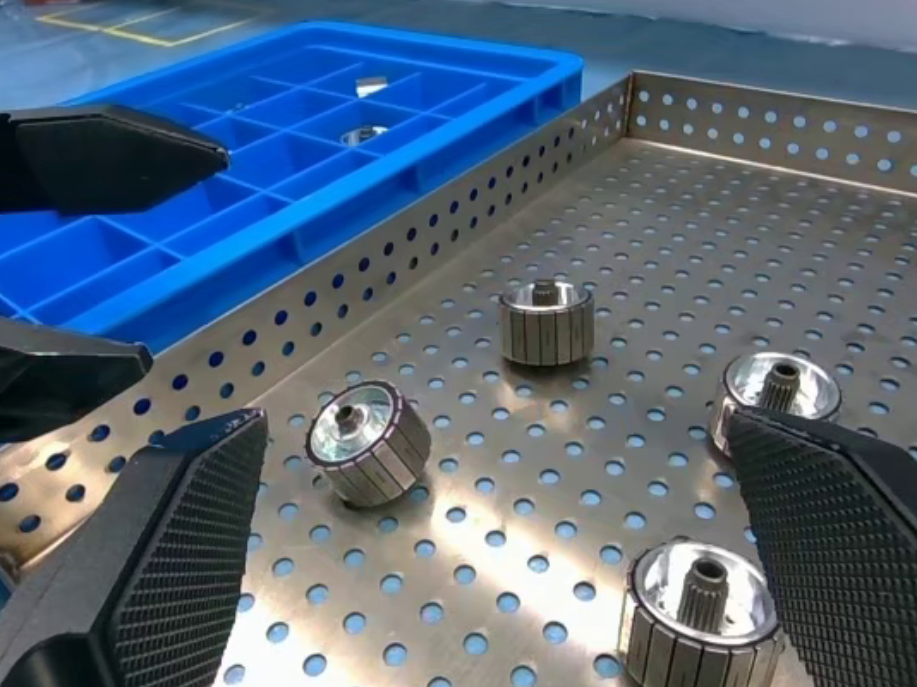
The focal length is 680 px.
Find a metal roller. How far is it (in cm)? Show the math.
Pixel: (368, 442)
Edge pixels: (334, 399), (405, 489)
Apparent size = sqrt((405 - 334)**2 + (489 - 399)**2) = 115 px
Physical size ~ 3.9 cm
Distance = focal length * physical size / apparent size = 680 * 3.9 / 115 = 23.1 cm
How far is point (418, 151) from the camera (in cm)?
32.2
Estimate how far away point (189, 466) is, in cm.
7.6
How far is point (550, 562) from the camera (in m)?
0.215
